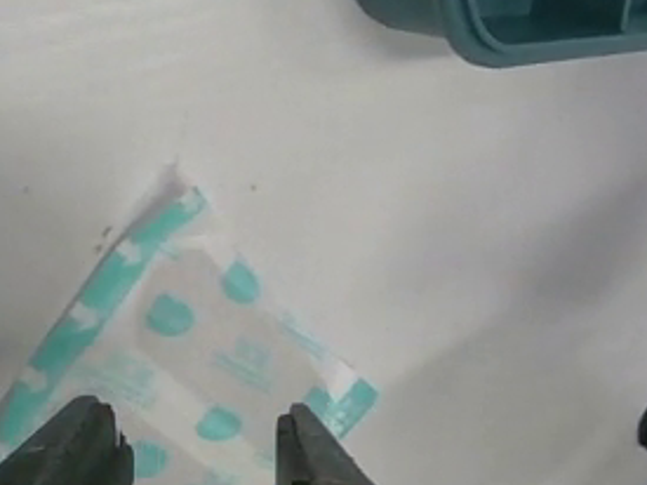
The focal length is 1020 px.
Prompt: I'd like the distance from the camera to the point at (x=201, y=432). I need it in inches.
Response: 8.2 in

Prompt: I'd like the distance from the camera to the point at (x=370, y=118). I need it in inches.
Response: 8.9 in

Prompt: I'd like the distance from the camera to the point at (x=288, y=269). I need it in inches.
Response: 8.5 in

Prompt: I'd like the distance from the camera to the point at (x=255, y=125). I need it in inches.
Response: 7.8 in

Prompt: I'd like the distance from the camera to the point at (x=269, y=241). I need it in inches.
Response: 8.3 in

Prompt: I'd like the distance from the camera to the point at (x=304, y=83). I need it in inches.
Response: 8.1 in

